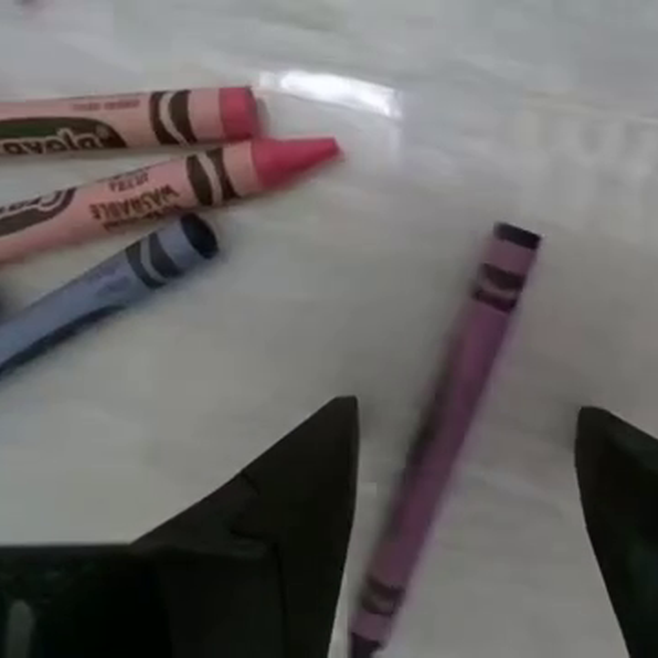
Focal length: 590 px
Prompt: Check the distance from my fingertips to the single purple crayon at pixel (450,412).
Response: 0.9 centimetres

